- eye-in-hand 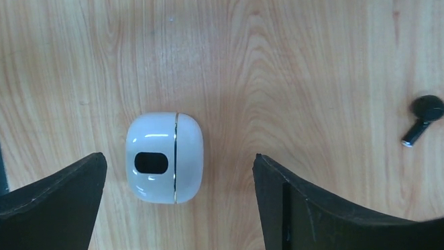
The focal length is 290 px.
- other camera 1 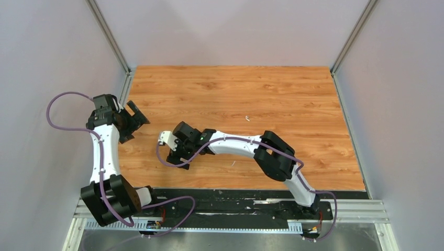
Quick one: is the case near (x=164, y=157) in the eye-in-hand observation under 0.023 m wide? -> No
